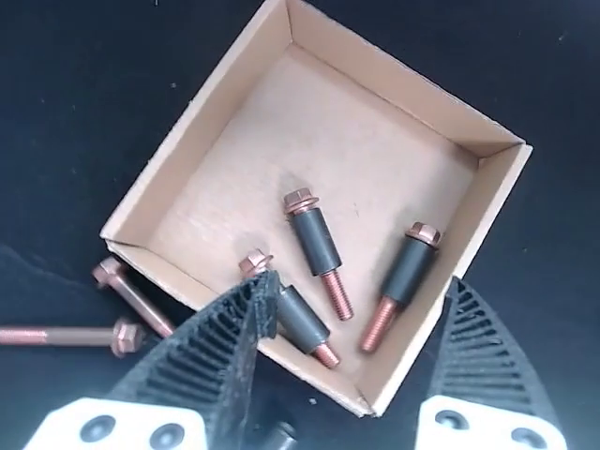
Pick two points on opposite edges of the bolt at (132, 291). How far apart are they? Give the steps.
True size ≈ 4.9 cm
Endpoints: (98, 265), (172, 323)
Apparent size = √((172 - 98)² + (323 - 265)²) = 94 px
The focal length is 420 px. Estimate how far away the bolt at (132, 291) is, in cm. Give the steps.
Depth = focal length · true size / apparent size = 420 · 4.9 / 94 = 21.9 cm
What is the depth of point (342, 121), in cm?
24.2
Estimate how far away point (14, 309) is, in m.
0.239
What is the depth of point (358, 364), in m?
0.226
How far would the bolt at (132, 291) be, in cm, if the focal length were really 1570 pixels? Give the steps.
Depth = focal length · true size / apparent size = 1570 · 4.9 / 94 = 81.8 cm
